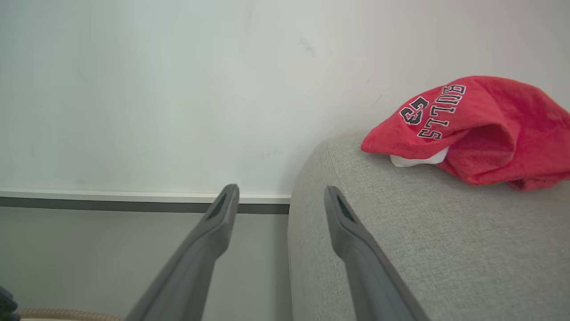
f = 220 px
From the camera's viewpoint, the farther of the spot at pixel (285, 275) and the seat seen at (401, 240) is the spot at pixel (285, 275).
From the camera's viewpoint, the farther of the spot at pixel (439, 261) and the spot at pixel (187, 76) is the spot at pixel (187, 76).
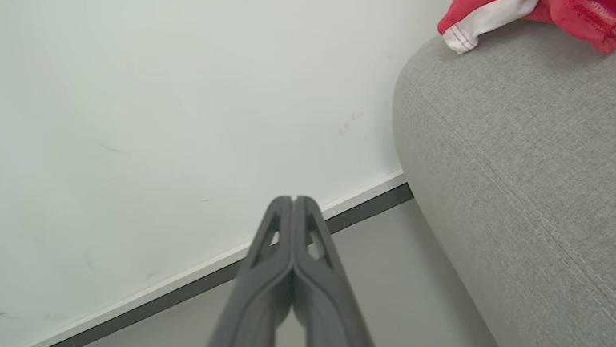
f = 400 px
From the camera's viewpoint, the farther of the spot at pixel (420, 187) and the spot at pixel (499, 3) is the spot at pixel (420, 187).
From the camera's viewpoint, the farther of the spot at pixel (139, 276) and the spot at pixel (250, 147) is the spot at pixel (139, 276).
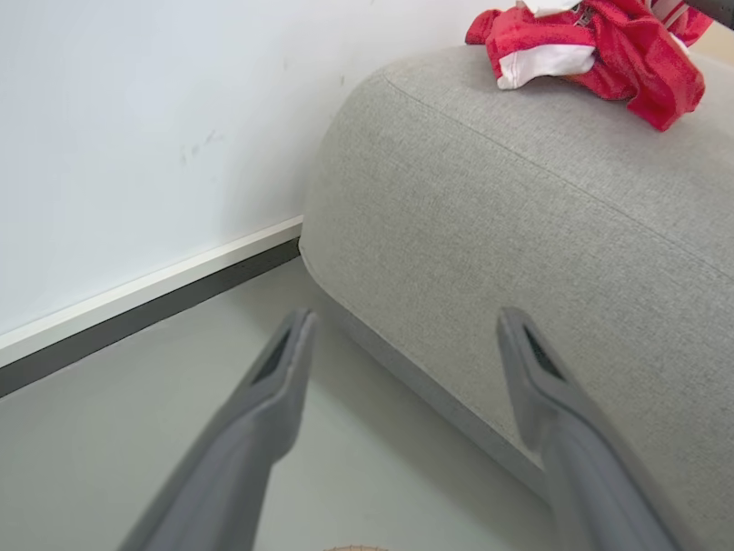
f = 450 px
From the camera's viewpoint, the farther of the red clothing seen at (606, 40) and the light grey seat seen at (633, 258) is the red clothing.
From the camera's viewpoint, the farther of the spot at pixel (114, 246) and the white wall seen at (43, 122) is the spot at pixel (114, 246).
